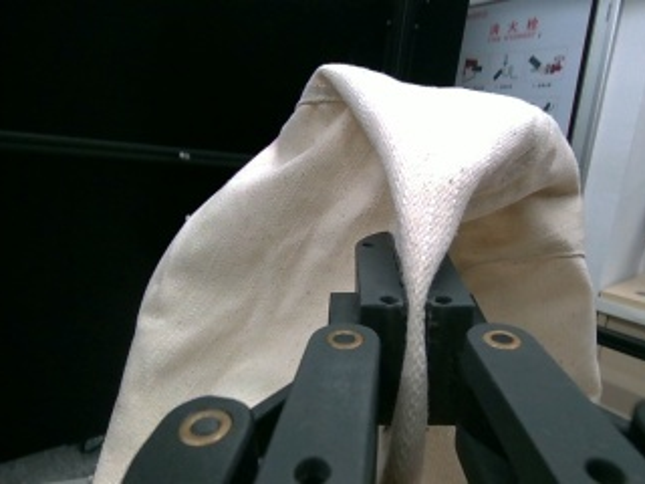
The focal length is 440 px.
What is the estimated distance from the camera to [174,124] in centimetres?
115.9

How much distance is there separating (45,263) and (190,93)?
1.793 feet

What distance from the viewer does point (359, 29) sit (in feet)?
4.466

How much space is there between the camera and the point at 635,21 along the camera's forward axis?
107.1cm

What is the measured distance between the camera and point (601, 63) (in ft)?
3.670

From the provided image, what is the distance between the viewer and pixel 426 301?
0.082 metres

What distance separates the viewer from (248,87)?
4.080ft

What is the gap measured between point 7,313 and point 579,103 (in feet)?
5.139

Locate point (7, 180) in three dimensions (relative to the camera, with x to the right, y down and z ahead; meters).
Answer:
(-0.690, -0.135, 1.017)

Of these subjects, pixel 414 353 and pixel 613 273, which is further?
pixel 613 273

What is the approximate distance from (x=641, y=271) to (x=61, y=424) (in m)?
1.854

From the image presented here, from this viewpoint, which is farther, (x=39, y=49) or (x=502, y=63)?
(x=502, y=63)

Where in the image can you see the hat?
(265, 273)

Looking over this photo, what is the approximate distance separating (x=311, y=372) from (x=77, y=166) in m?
1.184

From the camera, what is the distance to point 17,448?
120.0 centimetres

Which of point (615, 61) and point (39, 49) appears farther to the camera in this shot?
point (615, 61)

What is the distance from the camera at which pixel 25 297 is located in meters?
1.108

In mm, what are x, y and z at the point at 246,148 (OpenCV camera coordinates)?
(-216, -272, 1296)
